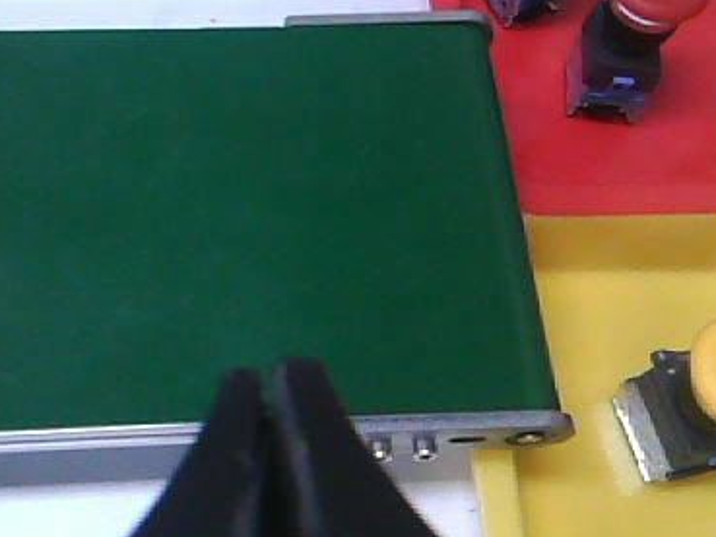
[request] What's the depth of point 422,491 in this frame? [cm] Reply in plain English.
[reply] Relative to the camera, point 422,491 sits at a depth of 36.0cm.
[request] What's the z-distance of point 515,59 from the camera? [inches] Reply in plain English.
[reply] Measured from the camera, point 515,59 is 17.4in away.
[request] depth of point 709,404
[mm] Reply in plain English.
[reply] In this image, the depth of point 709,404 is roughly 307mm.
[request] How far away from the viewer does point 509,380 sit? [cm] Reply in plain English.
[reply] In camera coordinates, point 509,380 has a depth of 30.7cm.
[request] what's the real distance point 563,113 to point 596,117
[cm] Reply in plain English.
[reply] Point 563,113 and point 596,117 are 1.4cm apart.
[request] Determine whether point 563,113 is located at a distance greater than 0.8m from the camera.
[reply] no
